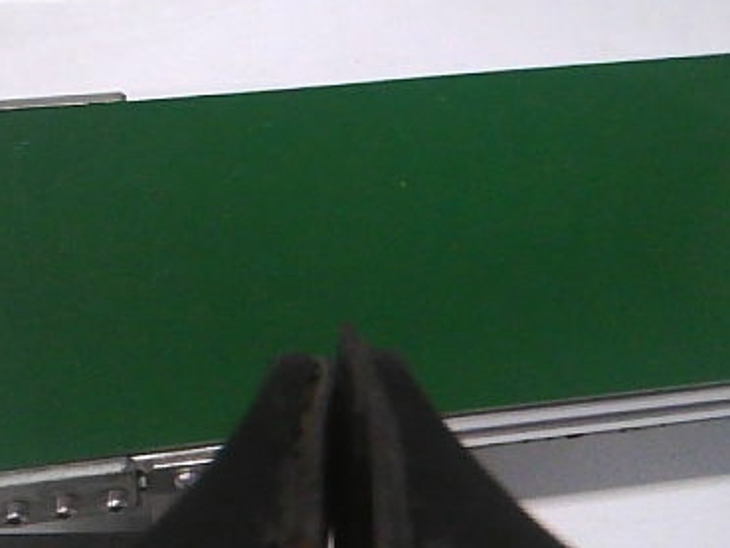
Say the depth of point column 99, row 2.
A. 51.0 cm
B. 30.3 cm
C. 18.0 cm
A. 51.0 cm
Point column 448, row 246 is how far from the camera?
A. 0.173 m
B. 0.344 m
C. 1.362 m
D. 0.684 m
B. 0.344 m
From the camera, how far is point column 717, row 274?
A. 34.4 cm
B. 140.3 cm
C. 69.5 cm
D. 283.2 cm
A. 34.4 cm
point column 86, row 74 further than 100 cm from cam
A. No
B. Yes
A. No
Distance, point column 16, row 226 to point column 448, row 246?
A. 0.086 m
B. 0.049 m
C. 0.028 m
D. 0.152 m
D. 0.152 m
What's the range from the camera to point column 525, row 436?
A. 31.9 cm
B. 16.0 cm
A. 31.9 cm
